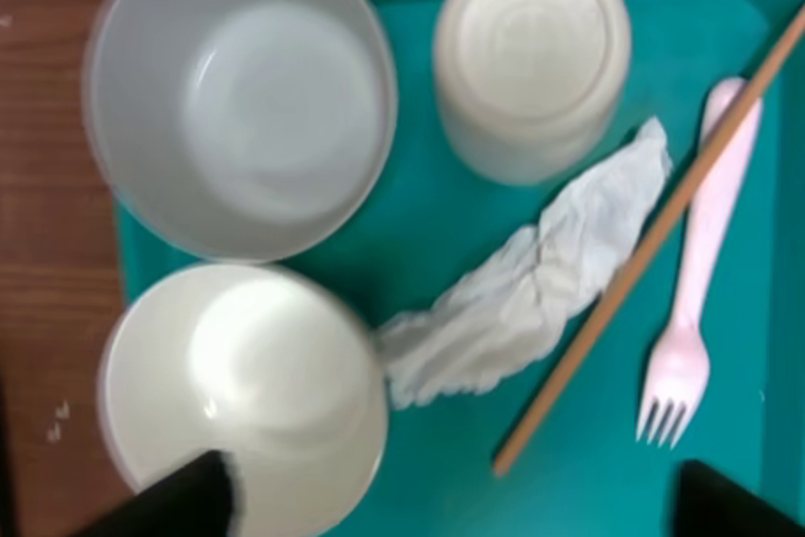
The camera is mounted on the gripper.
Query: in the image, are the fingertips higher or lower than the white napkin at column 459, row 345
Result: lower
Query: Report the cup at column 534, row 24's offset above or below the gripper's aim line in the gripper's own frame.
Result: up: 0.065 meters
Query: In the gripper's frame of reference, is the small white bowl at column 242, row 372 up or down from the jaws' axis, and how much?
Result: down: 0.087 meters
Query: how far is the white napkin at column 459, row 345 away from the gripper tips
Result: 0.151 meters
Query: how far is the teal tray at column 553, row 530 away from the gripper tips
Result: 0.202 meters
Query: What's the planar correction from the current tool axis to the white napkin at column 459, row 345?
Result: right: 0.002 meters and down: 0.062 meters
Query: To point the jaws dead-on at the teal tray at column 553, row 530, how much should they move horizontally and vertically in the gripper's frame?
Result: right: 0.047 meters and down: 0.155 meters
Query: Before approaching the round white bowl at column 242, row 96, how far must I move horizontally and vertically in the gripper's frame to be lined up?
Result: left: 0.094 meters and up: 0.032 meters
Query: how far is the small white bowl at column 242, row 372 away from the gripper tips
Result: 0.203 meters
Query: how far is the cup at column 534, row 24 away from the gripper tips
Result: 0.125 meters
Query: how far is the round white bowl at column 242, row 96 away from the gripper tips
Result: 0.216 meters
